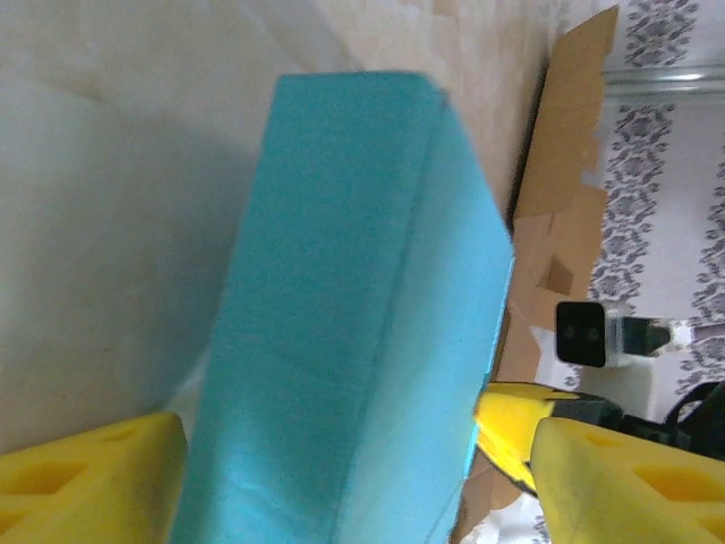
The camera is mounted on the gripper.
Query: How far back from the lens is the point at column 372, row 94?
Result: ~0.074 meters
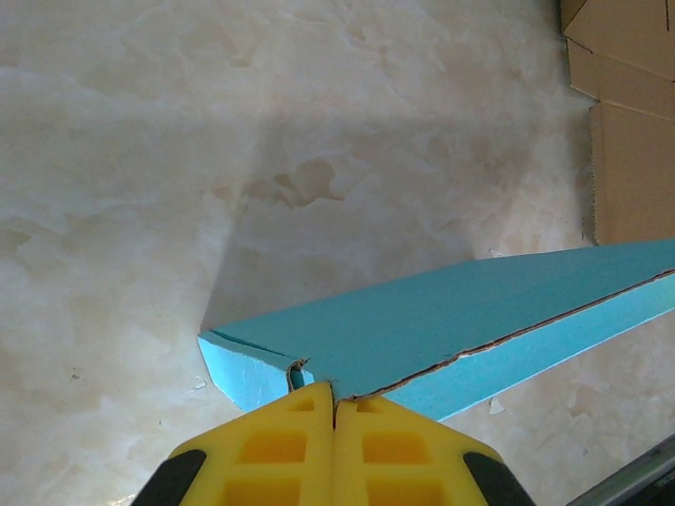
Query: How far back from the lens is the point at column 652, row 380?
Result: ~0.407 meters
